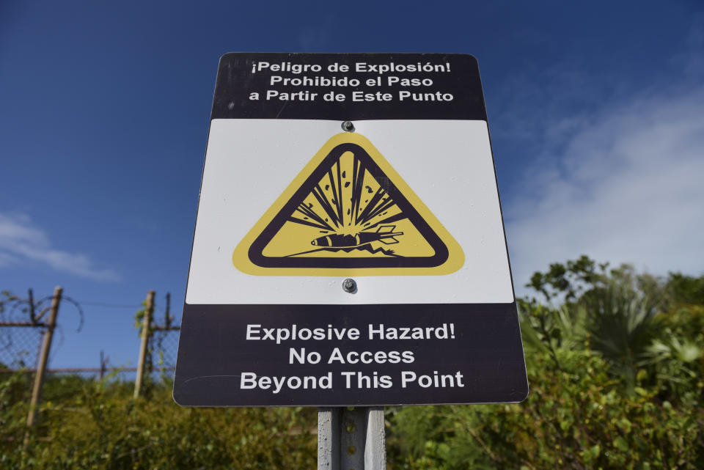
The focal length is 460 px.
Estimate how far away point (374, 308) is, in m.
1.305
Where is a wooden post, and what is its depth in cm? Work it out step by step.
Location: (43, 356)
Edge pixels: (30, 427), (59, 287)
Apparent span = √((59 − 30)² + (427 − 287)²) = 143 px
True span ≈ 140.0 cm
Depth = focal length × true span ÷ apparent span = 460 × 140.0 ÷ 143 = 450.3 cm
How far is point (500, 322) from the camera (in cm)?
129.8
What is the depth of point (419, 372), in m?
1.247
